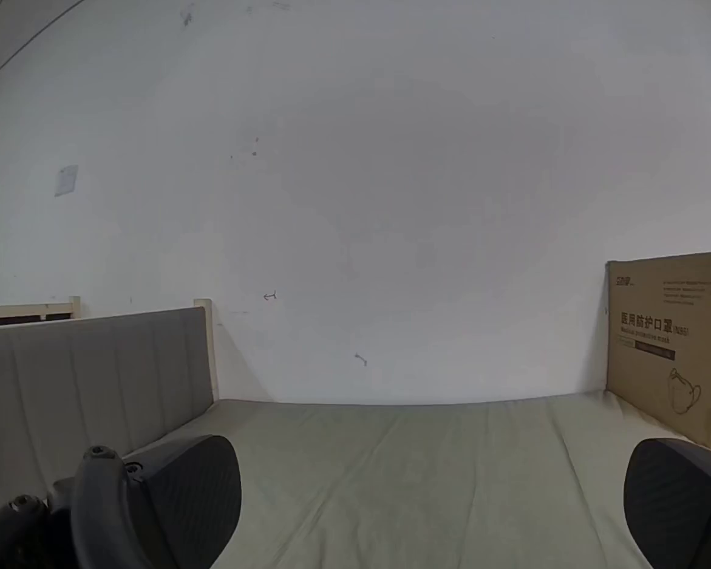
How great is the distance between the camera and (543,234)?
1.08 meters

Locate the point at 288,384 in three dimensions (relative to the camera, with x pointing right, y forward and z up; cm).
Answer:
(-25.7, 124.9, -36.8)

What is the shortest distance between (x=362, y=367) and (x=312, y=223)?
0.54m

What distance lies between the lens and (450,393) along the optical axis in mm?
1142

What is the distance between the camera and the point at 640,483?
0.06m

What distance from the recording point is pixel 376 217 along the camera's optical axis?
118.8 centimetres

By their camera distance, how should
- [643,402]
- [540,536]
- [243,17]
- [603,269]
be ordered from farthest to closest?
[243,17] → [603,269] → [643,402] → [540,536]

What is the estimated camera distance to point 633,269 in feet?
2.84

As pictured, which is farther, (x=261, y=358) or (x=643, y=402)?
(x=261, y=358)

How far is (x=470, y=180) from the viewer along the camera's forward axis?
1.12 m

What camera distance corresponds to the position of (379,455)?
0.79 metres

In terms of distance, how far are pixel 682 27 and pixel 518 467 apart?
224.4 cm

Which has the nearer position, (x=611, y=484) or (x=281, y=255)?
(x=611, y=484)

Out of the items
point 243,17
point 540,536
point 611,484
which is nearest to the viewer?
point 540,536

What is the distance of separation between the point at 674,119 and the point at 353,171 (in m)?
1.44

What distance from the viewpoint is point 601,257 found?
1.03 meters

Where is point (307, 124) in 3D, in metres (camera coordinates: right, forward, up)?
(-0.206, 1.238, 0.607)

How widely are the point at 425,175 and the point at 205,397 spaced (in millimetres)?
1132

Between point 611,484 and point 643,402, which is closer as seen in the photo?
point 611,484

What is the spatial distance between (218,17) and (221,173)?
0.90 meters

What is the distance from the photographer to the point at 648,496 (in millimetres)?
54

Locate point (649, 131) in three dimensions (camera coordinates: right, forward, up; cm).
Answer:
(118.6, 96.5, 65.1)

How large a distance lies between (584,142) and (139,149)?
193.9 cm
